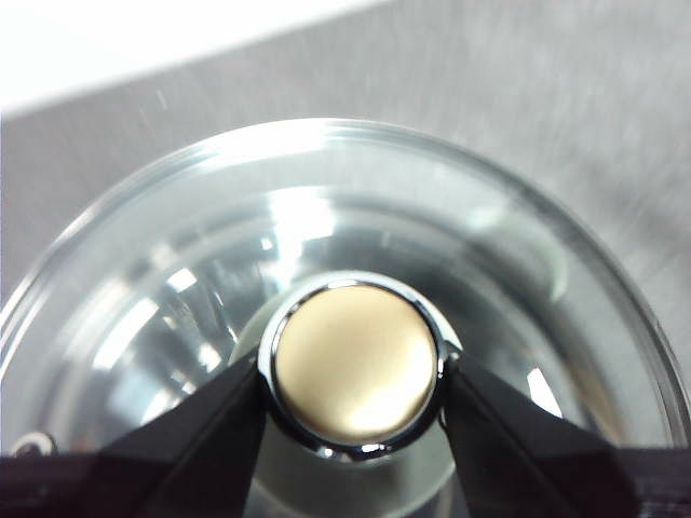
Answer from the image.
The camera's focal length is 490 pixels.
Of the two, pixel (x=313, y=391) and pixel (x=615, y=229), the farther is pixel (x=615, y=229).
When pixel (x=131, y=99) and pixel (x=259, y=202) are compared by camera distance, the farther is pixel (x=131, y=99).
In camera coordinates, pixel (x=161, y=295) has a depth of 20.8 centimetres.
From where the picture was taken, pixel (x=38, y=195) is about 43.8 centimetres away.
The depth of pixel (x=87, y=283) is 19.6 centimetres.
